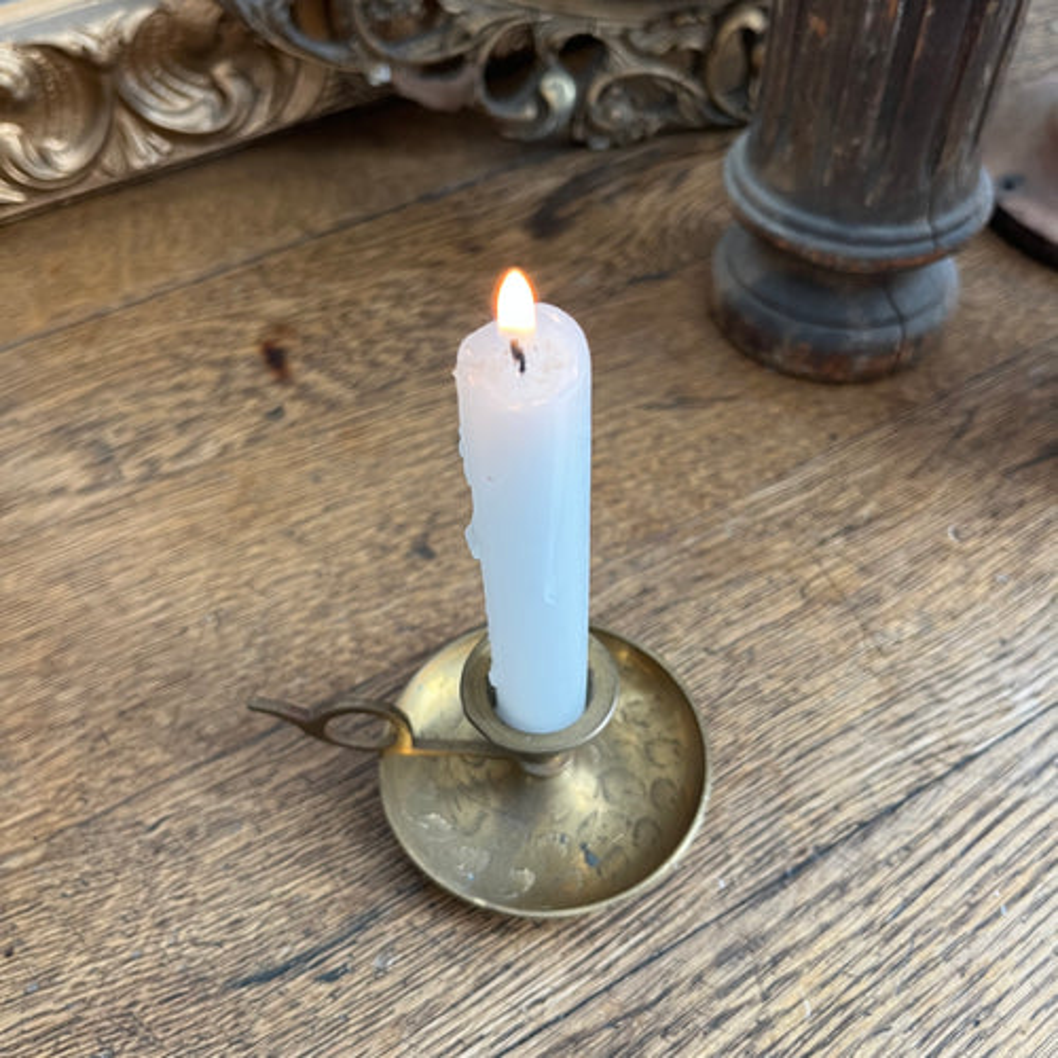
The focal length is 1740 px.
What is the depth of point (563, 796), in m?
0.443
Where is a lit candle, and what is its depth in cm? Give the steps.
Position in the image: (532, 500)
Edges: (519, 271), (540, 728)
Span in pixels = sqrt((540 - 519)**2 + (728 - 271)**2) = 457 px
Real span ~ 9.4 cm
Depth = focal length * real span / span in pixels = 1740 * 9.4 / 457 = 35.8 cm
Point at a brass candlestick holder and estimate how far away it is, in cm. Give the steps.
Position in the image: (534, 781)
Edges: (250, 705), (707, 798)
Span in pixels = sqrt((707 - 250)**2 + (798 - 705)**2) = 466 px
Real span ~ 11.8 cm
Depth = focal length * real span / span in pixels = 1740 * 11.8 / 466 = 44.1 cm
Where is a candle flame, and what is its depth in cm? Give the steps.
Position in the image: (515, 303)
Edges: (513, 269), (517, 333)
Span in pixels = sqrt((517 - 513)**2 + (333 - 269)**2) = 64 px
Real span ~ 1.2 cm
Depth = focal length * real span / span in pixels = 1740 * 1.2 / 64 = 32.6 cm
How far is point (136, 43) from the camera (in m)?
0.595
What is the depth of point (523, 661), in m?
0.395
